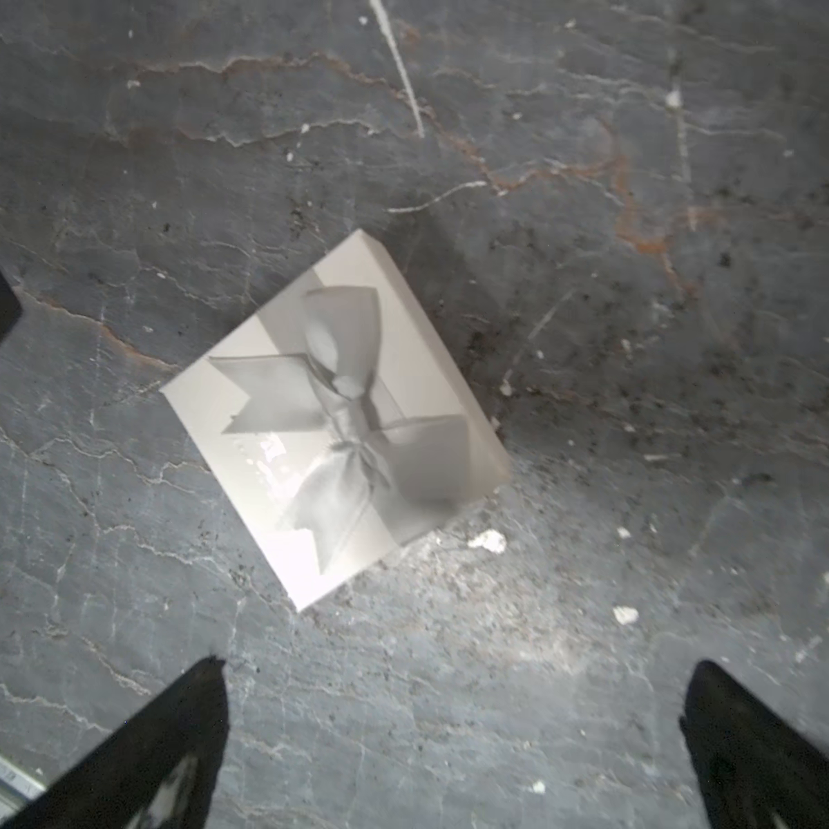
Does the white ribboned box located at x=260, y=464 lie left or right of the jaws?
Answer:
Left
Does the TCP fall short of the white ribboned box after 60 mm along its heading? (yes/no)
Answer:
No
